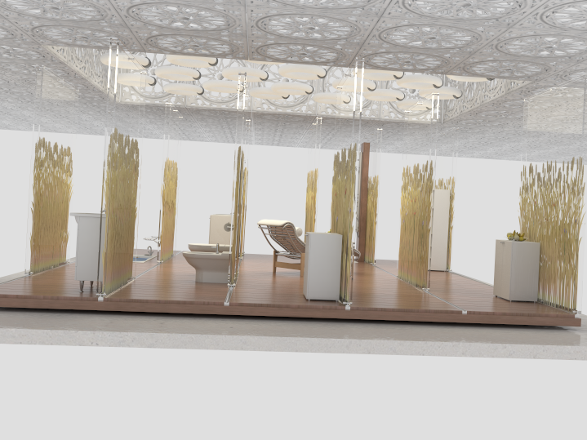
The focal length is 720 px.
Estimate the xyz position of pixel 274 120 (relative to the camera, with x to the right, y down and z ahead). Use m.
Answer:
(-0.38, -2.05, 14.92)

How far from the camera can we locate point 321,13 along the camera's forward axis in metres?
6.61

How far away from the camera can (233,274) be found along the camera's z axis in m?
8.98

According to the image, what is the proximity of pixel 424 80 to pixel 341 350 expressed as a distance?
18.2 feet

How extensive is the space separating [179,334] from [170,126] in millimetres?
6004

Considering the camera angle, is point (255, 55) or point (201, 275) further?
point (201, 275)

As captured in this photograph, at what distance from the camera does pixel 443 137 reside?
13569 millimetres

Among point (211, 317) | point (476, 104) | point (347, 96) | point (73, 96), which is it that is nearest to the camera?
point (211, 317)

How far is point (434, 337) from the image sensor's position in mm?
6831

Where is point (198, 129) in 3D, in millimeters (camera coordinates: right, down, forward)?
(-2280, -2191, 17641)

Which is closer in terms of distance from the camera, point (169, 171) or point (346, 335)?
point (346, 335)

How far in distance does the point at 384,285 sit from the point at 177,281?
2.79m

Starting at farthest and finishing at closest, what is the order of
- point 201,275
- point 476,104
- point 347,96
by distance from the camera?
point 476,104 > point 201,275 > point 347,96

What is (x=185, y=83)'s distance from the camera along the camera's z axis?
1374 cm

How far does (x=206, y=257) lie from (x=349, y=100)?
277cm

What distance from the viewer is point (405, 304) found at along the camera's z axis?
796 centimetres

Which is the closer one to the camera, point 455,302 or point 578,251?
point 578,251

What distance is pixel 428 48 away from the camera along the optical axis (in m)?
7.71

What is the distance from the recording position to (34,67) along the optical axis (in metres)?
10.4

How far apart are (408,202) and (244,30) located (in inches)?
163

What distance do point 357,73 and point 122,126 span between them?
2590mm

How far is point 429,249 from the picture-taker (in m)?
9.43

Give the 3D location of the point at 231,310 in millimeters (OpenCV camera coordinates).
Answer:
(-626, 920, 7429)
